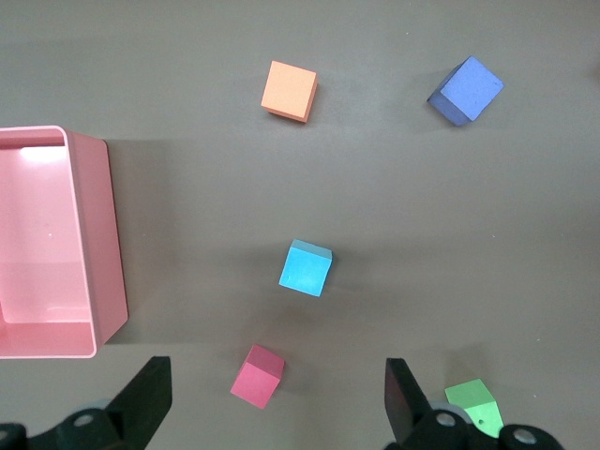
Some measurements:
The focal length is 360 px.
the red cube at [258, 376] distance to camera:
0.543 m
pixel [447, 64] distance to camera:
0.519 m
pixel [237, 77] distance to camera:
0.538 m
